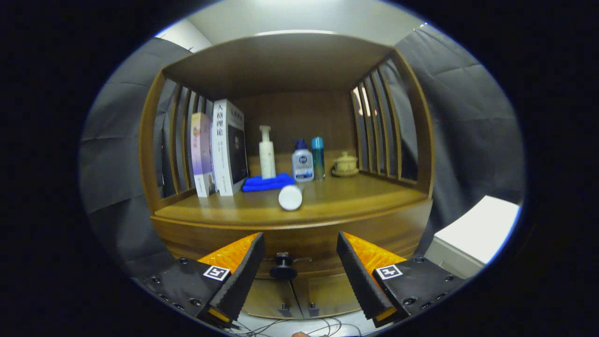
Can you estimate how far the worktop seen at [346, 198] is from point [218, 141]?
30.9 cm

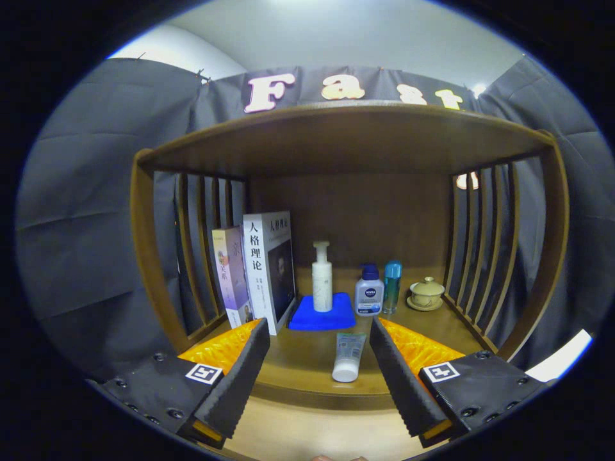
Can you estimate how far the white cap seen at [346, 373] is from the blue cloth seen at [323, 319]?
17.4 cm

